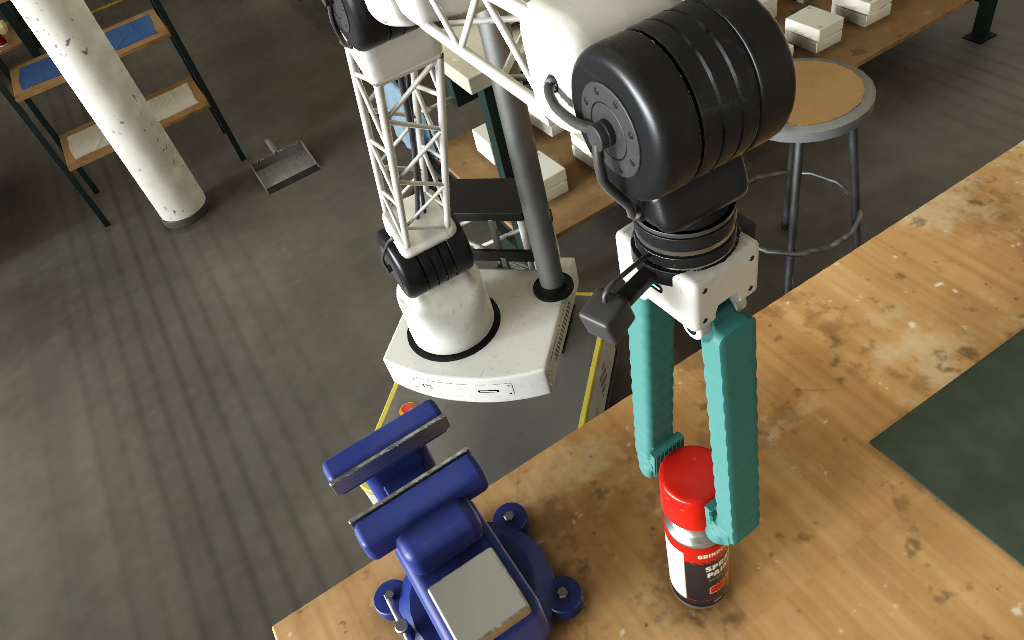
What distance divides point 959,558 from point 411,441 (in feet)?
2.024

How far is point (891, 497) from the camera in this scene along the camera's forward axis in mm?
880

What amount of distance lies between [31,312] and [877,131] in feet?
10.667

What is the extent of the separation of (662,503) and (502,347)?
2.816 feet

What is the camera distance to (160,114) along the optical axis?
10.537 feet

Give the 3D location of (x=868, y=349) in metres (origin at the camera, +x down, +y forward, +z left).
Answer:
(0.040, 1.025, -0.486)

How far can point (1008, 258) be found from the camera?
1082 millimetres

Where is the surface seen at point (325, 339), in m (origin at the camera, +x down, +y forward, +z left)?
(0.065, 2.509, 0.622)

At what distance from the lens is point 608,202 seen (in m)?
2.381

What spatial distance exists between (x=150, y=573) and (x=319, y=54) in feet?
9.433

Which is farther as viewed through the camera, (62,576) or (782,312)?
(62,576)

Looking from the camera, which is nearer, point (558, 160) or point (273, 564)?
point (273, 564)

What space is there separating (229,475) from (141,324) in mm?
886

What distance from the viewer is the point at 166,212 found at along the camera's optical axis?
10.123ft

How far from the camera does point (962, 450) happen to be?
0.899m

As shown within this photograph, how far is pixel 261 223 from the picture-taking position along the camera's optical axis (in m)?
3.042

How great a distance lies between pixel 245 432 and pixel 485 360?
3.637 ft

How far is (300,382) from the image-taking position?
2.398m

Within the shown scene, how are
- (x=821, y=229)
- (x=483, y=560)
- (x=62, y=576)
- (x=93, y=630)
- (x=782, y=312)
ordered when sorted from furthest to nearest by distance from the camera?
(x=821, y=229)
(x=62, y=576)
(x=93, y=630)
(x=782, y=312)
(x=483, y=560)

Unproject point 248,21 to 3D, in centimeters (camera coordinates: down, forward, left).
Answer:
(-178.6, 450.1, 157.7)

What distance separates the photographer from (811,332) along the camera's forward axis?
1.063m

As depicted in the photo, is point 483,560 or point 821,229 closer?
point 483,560

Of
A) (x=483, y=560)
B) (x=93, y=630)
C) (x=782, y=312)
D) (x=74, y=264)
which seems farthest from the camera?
(x=74, y=264)
